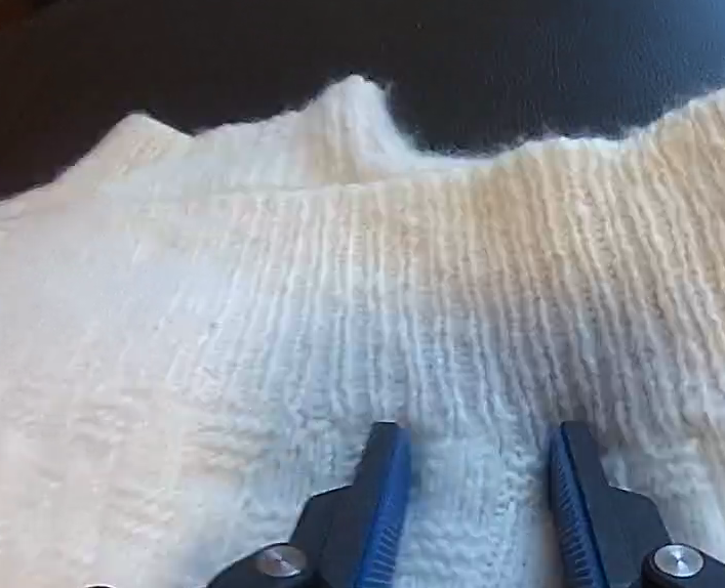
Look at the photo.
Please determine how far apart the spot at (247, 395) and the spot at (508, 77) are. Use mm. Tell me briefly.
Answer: Looks like 138 mm.
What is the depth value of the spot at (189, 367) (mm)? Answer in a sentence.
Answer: It's 165 mm away.
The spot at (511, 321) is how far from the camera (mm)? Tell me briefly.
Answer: Roughly 141 mm from the viewpoint.
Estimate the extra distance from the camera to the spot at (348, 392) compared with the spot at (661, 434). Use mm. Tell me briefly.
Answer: 32 mm more distance.
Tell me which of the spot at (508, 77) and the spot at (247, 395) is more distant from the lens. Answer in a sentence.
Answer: The spot at (508, 77) is farther.
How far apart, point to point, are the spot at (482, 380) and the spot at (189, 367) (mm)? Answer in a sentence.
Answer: I get 78 mm.
